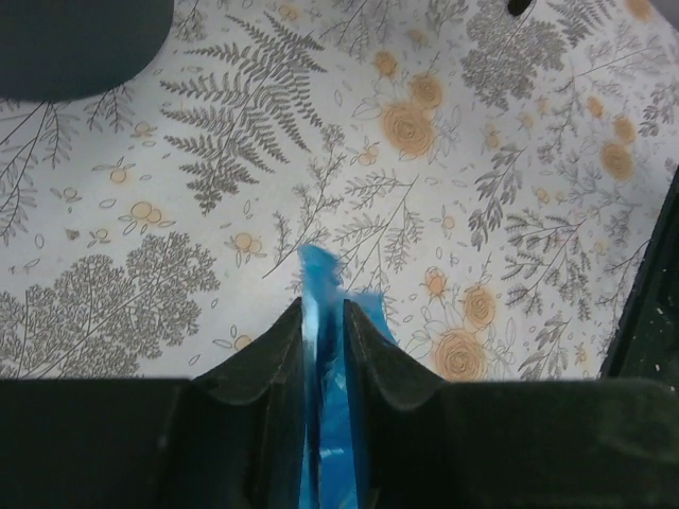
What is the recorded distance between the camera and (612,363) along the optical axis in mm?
329

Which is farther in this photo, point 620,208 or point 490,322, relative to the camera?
point 620,208

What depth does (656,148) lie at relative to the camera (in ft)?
1.340

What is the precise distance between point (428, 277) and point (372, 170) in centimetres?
8.4

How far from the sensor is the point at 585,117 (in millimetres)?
384

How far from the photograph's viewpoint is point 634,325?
34.7cm

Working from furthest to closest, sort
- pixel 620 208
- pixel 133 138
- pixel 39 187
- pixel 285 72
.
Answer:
pixel 620 208 > pixel 285 72 > pixel 133 138 > pixel 39 187

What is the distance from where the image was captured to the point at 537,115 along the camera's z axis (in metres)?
0.363

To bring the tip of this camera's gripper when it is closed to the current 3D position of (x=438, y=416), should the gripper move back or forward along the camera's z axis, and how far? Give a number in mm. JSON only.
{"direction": "back", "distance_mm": 117}

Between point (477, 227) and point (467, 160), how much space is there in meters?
0.055

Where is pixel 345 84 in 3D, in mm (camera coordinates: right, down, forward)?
(10, -127, 303)

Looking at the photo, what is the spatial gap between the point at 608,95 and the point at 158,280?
17.35 inches

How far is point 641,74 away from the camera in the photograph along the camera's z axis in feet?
1.406

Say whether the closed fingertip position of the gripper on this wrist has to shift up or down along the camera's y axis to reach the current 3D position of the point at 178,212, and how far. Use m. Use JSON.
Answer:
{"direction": "up", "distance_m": 0.045}

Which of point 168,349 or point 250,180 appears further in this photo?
point 250,180

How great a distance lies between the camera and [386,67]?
1.049 ft

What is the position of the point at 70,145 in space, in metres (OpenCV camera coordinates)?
(-0.147, -0.064, 0.233)

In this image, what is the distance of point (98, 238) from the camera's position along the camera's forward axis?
22.7 centimetres

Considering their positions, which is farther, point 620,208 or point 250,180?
point 620,208

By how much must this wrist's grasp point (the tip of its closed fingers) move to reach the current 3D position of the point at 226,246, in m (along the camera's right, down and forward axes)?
(-0.061, -0.025, 0.099)

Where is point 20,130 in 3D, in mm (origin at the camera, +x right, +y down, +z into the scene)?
(-171, -70, 226)

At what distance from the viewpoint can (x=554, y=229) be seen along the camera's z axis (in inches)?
13.33

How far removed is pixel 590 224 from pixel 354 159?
0.219m

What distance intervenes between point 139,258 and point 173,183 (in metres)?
0.049

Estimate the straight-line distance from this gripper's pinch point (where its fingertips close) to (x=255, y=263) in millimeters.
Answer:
113

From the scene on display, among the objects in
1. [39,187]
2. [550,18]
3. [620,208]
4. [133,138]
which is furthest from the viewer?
[550,18]

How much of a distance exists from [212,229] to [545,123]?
0.993 feet
